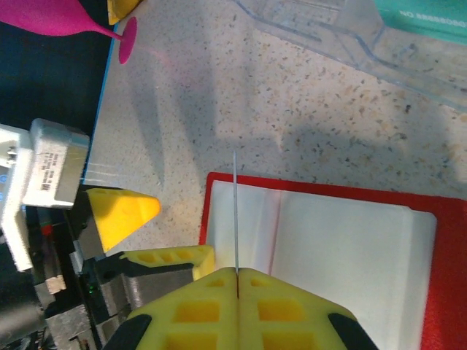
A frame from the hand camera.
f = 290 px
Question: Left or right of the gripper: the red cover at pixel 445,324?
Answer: right

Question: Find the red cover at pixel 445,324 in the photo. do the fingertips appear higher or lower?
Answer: higher

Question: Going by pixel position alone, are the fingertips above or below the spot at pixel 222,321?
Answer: above

